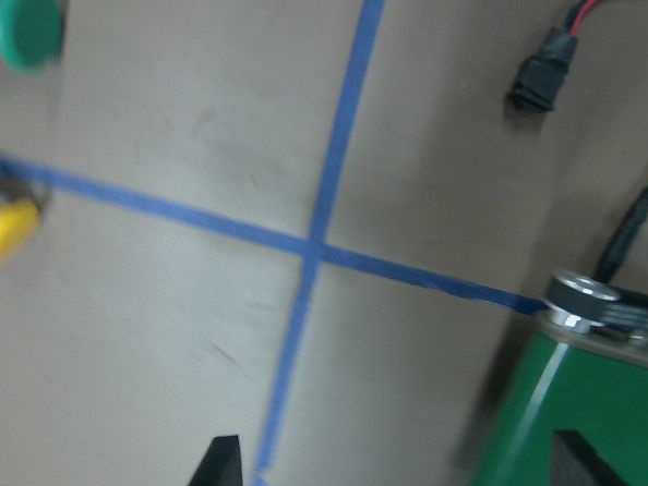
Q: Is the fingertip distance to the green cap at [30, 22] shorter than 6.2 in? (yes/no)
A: No.
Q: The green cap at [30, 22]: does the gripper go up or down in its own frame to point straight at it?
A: Up.
